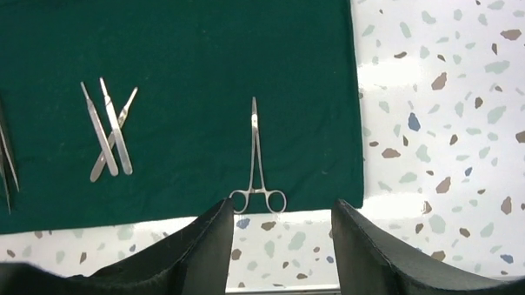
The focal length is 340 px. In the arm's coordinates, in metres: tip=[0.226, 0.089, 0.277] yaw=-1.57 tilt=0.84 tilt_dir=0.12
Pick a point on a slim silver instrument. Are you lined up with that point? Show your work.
Slim silver instrument: at (118, 137)
Going straight down, the gripper lands at: (312, 172)
Offset right in the picture ~ -0.245 m
Offset up in the picture ~ 0.041 m
Picture right, in the arm's axes = (cos(yaw), sin(yaw)) = (cos(-1.57), sin(-1.57)) = (0.001, -1.000)
Picture up, in the arm's axes = (-sin(yaw), cos(yaw)) = (1.000, 0.001)
Move = offset right * picture right + offset up * picture up = -0.245 * (0.001, -1.000) + 0.041 * (1.000, 0.001) = (0.041, 0.245) m
Target = tip + move = (0.226, 0.089) + (0.041, 0.245) = (0.267, 0.334) m
Distance to move = sqrt(0.041**2 + 0.245**2) = 0.248 m
Lined up (within 0.02 m)? 0.248 >= 0.02, so no
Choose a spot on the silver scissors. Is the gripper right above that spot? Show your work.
Silver scissors: at (255, 140)
Going straight down, the gripper lands at: (312, 172)
Offset right in the picture ~ -0.068 m
Offset up in the picture ~ 0.037 m
Picture right, in the arm's axes = (cos(yaw), sin(yaw)) = (cos(-1.57), sin(-1.57)) = (0.001, -1.000)
Picture up, in the arm's axes = (-sin(yaw), cos(yaw)) = (1.000, 0.001)
Move = offset right * picture right + offset up * picture up = -0.068 * (0.001, -1.000) + 0.037 * (1.000, 0.001) = (0.037, 0.068) m
Target = tip + move = (0.226, 0.089) + (0.037, 0.068) = (0.263, 0.157) m
Distance to move = sqrt(0.037**2 + 0.068**2) = 0.077 m
Lined up (within 0.02 m)? 0.077 >= 0.02, so no
